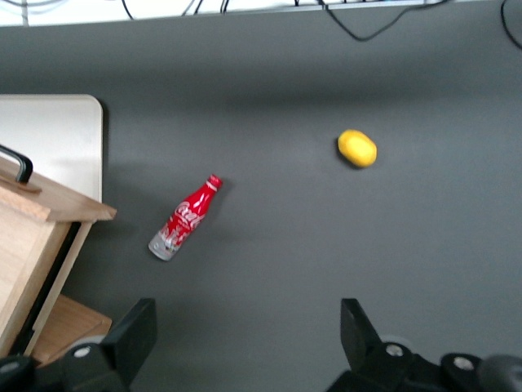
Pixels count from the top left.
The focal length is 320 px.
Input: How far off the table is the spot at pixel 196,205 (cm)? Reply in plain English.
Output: It's 4.0 centimetres up.
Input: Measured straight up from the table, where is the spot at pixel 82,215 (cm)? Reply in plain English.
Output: It's 25.0 centimetres up.
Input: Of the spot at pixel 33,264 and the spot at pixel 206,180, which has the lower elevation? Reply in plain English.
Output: It's the spot at pixel 206,180.
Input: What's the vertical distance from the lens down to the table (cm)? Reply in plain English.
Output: The camera is at 65.5 centimetres.
